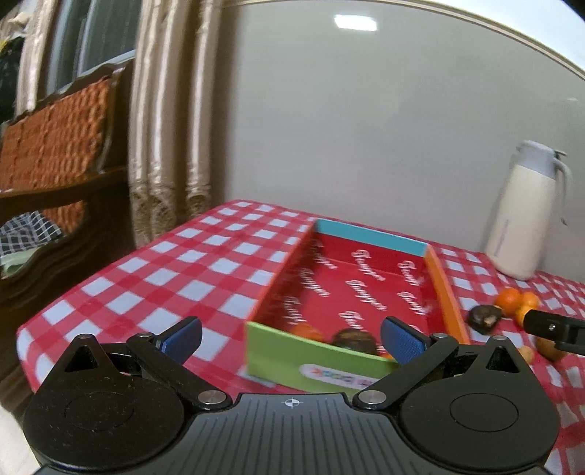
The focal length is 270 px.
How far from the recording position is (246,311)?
10.81 inches

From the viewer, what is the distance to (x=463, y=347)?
0.276 feet

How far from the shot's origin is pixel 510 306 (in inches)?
11.06

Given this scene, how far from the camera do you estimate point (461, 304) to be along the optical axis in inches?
12.66

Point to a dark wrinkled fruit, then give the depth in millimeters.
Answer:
[353,338], 212 millimeters

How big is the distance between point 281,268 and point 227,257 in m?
0.147

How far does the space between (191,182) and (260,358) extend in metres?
0.542

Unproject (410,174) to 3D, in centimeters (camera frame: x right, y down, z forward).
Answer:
(25.5, -16.8, 53.6)

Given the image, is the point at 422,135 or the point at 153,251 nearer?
the point at 153,251

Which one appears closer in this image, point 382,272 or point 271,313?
point 271,313

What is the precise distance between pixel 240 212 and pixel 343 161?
0.250 metres

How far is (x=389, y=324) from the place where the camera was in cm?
12.9

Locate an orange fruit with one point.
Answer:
[306,331]

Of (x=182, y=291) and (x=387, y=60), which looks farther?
(x=387, y=60)

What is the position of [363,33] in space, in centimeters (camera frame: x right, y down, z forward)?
(15.8, -48.1, 44.0)

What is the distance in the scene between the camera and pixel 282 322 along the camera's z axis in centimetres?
26.2

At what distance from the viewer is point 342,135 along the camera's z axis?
1.810 feet

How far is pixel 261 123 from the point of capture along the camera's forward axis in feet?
1.958

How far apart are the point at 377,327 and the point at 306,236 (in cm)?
13.7
